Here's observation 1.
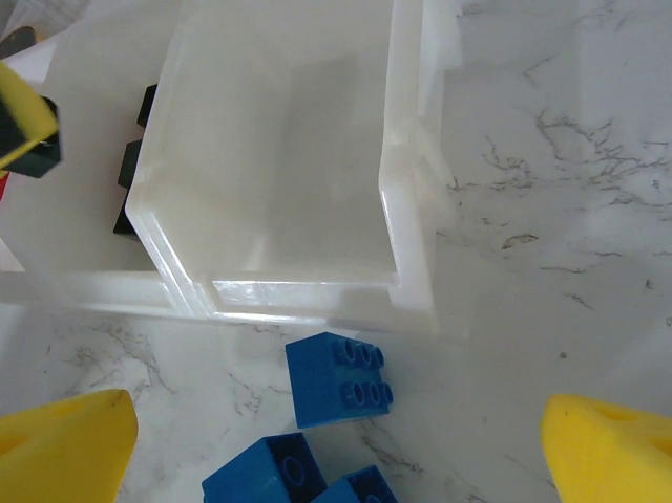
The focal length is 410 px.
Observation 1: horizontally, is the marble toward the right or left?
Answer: right
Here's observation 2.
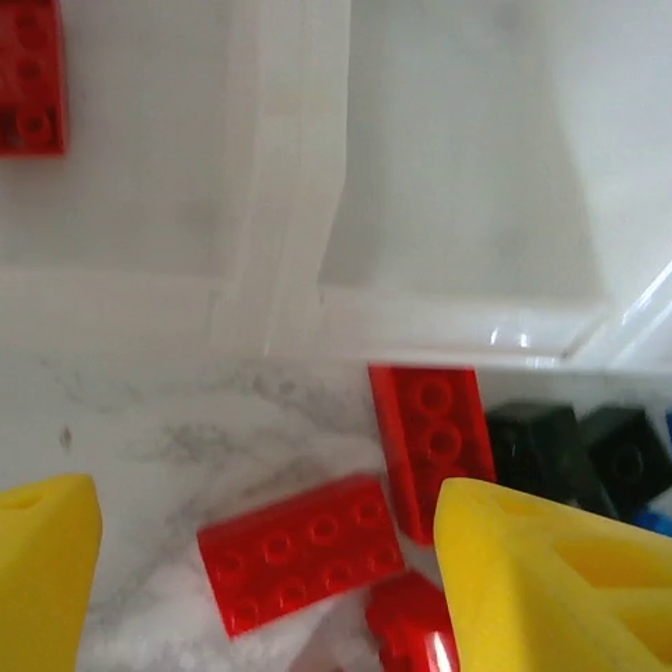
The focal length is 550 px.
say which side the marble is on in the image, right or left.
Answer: left
